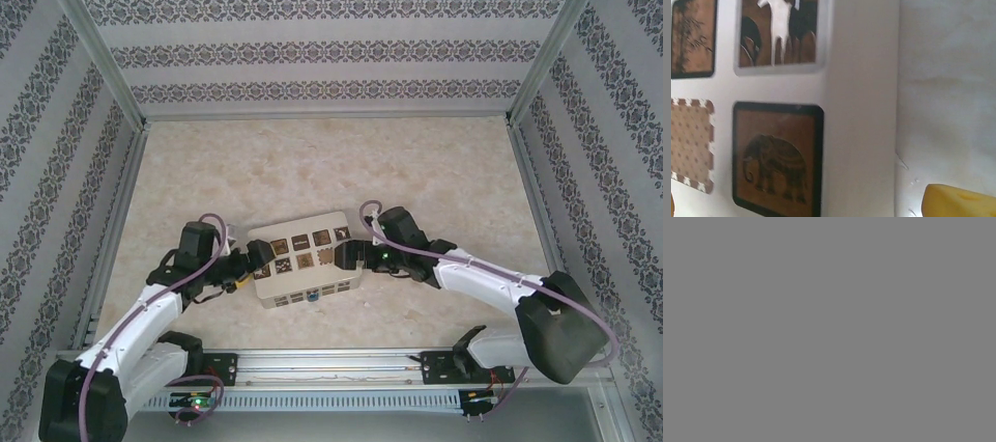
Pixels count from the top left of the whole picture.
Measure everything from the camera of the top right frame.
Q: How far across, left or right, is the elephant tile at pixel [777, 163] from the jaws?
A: 0.007 m to the left
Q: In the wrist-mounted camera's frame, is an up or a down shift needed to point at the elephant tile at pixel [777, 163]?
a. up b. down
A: a
